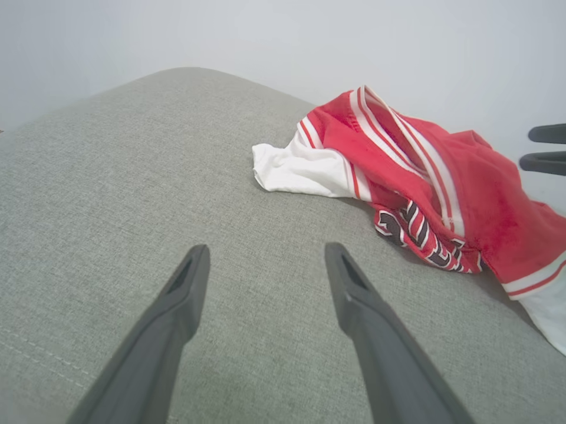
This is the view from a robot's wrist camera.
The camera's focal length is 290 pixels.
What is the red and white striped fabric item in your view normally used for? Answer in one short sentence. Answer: It looks like a piece of clothing, which is normally worn on the body.
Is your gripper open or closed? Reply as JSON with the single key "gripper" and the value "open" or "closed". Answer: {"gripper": "open"}
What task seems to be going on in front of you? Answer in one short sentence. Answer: It seems to be handling a crumpled piece of fabric on a flat surface, perhaps to spread it out or fold it.
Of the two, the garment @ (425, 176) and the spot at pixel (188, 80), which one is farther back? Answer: The spot at pixel (188, 80).
